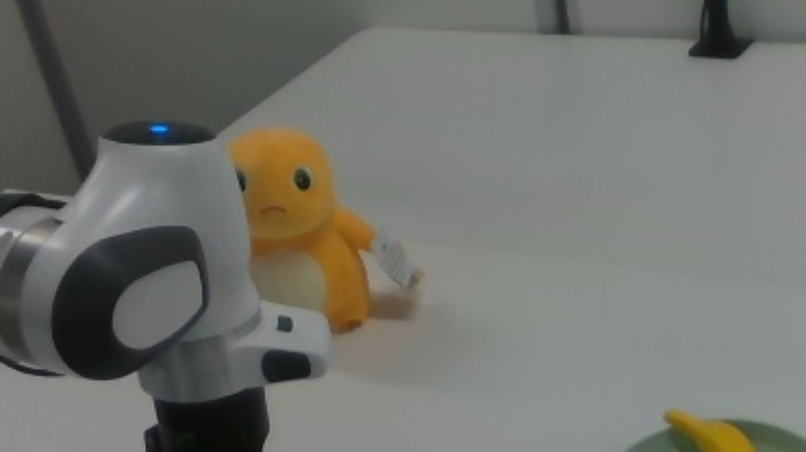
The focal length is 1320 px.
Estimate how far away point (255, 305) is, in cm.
89.3
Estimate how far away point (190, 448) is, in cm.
90.0
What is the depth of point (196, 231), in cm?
81.8
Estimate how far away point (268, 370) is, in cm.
88.1
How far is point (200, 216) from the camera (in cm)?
81.9
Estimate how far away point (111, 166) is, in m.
0.795
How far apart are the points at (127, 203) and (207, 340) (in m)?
0.114
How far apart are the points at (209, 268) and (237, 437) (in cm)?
13.3
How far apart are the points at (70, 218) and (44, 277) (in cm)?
4.4
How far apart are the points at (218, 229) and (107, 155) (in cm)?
8.0
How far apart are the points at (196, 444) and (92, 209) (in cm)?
19.4
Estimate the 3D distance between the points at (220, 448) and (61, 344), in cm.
17.6
